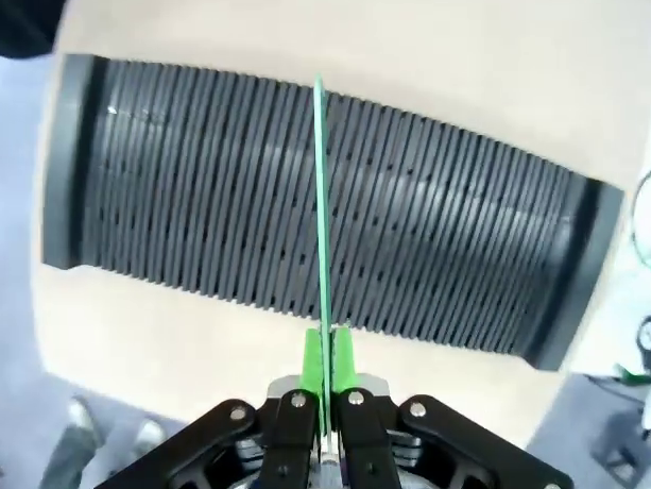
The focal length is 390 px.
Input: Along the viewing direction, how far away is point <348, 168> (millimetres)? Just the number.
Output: 280
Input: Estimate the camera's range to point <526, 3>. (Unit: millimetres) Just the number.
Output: 264
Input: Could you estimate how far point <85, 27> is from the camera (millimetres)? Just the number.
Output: 262
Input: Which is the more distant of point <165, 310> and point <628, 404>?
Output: point <628, 404>
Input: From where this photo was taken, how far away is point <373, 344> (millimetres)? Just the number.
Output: 319
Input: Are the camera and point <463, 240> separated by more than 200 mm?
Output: yes
